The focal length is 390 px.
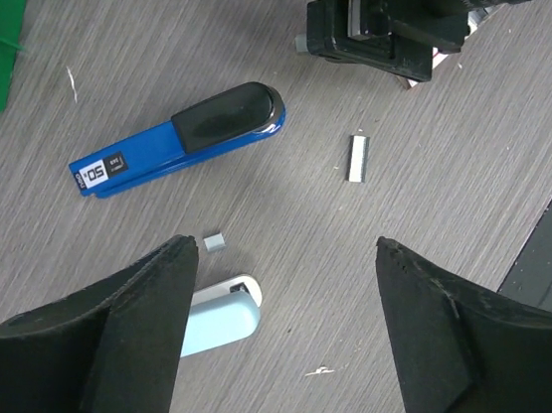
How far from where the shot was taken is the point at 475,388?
0.228 ft

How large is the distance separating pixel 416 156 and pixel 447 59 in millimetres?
79

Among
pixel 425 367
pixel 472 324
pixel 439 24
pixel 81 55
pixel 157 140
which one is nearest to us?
pixel 472 324

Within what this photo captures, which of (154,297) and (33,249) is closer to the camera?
(154,297)

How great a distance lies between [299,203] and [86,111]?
0.560 feet

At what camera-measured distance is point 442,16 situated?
175 millimetres

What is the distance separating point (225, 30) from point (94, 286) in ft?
0.78

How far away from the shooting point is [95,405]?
75 mm

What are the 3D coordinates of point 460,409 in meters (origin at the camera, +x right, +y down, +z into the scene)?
(0.037, 0.041, 0.077)

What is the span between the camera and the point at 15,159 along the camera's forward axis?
28.8cm

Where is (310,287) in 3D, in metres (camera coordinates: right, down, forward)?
(0.028, 0.064, 0.313)

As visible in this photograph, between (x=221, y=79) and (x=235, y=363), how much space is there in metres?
0.22

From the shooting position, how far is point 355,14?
6.32 inches

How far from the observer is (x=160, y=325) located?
110 millimetres

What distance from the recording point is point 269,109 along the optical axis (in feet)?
0.75

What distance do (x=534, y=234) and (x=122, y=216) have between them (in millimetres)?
334

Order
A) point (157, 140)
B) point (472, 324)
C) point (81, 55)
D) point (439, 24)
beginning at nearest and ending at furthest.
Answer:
point (472, 324)
point (439, 24)
point (157, 140)
point (81, 55)

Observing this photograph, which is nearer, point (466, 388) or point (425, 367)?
point (466, 388)

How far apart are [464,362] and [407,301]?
0.115 feet

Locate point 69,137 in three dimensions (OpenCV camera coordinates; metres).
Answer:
(-0.150, -0.050, 0.288)

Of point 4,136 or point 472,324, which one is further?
point 4,136

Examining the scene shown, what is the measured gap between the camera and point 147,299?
0.10 m

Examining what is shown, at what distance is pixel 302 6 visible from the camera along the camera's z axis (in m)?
0.28
